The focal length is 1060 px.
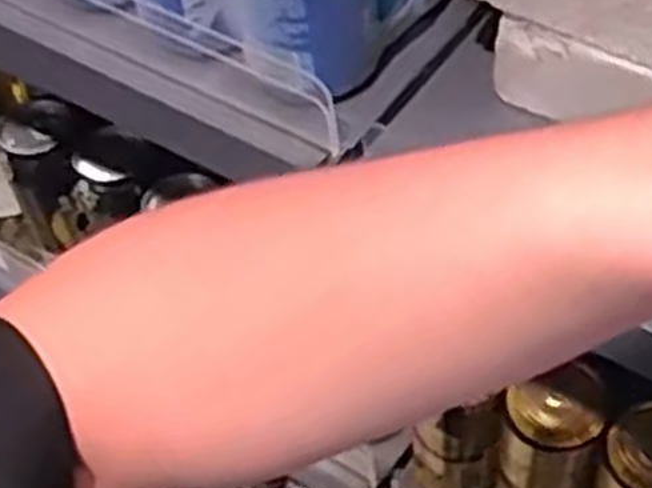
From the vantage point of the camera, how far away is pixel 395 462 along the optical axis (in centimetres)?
78.8

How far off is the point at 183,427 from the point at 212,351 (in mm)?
28

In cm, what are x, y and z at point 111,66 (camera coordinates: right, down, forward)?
(-11.0, -9.2, 57.5)

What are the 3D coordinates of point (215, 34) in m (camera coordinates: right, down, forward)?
(-0.053, -0.101, 0.534)

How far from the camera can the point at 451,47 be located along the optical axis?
546mm

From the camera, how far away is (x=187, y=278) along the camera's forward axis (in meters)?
0.307

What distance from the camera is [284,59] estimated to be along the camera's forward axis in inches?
19.61

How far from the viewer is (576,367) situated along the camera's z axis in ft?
2.069

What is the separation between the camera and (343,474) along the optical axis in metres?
0.788

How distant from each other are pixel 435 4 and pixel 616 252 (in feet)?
1.173

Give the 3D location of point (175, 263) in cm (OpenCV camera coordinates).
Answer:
(-4.3, 0.6, 31.3)

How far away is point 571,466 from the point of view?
63.5cm

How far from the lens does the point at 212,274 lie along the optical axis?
30.1 centimetres

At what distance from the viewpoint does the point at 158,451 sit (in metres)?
0.316
